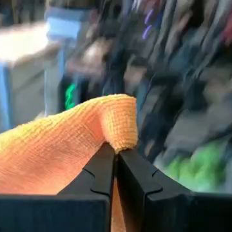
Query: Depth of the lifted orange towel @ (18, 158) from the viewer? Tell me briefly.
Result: 12.1cm from the camera.
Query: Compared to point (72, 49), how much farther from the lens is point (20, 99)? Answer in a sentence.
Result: It's 100.9cm deeper.
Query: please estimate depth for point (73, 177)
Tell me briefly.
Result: Looks like 12.3cm.
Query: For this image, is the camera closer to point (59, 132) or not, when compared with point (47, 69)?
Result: yes
